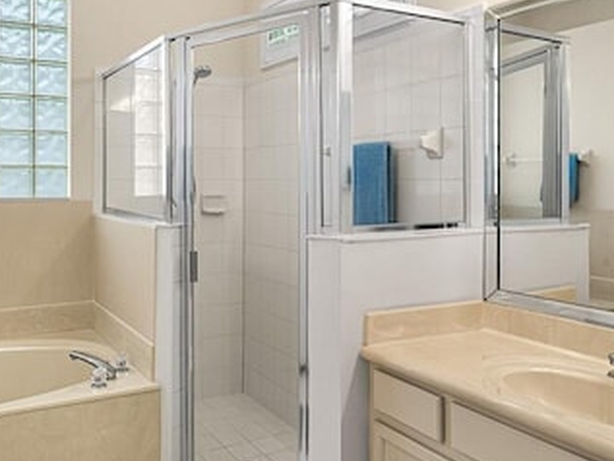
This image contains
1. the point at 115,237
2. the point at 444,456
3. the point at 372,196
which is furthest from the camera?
the point at 115,237

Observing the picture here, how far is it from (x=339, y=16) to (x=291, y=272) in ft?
2.99

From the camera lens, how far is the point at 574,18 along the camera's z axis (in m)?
1.90

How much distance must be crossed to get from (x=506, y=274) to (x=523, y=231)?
0.16m

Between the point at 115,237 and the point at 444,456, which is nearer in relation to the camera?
the point at 444,456

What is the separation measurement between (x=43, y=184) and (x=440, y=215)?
6.81 feet

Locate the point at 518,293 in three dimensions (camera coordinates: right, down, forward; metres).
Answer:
(0.69, 0.20, 2.09)

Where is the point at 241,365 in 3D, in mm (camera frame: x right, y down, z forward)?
(-276, 535, 2323)

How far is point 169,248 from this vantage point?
2.26 meters

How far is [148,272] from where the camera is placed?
2413 mm

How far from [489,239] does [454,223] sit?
13 cm

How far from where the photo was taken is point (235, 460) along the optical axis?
240 cm

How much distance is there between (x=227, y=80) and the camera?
2.24 meters

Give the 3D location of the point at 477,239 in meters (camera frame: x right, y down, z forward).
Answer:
(0.59, 0.02, 2.17)

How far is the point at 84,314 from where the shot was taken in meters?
3.08

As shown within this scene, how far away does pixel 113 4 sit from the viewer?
303 centimetres

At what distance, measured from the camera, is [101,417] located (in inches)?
87.8

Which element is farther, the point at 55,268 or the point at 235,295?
the point at 55,268

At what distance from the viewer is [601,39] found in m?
1.82

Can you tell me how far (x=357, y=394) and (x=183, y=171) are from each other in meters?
1.07

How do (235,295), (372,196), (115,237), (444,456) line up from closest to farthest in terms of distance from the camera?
(444,456), (372,196), (235,295), (115,237)

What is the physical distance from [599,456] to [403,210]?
37.4 inches

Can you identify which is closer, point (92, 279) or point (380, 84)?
point (380, 84)
